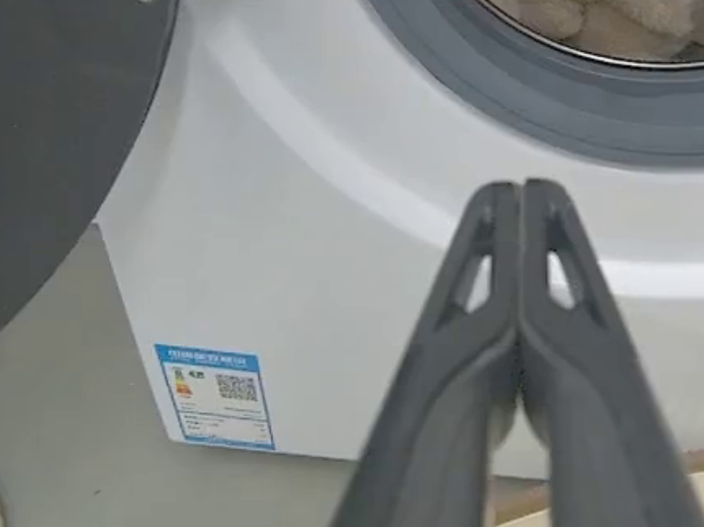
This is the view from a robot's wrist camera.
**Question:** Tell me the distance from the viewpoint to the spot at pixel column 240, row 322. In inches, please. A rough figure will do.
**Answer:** 21

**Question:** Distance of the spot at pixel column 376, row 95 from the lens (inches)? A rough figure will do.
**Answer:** 16

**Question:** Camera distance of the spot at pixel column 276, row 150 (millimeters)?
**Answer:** 433

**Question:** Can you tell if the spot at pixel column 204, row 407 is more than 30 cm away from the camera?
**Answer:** Yes.

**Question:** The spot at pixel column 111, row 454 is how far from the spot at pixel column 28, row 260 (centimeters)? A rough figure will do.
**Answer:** 34

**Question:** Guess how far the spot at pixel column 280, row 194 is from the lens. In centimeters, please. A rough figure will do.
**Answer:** 45

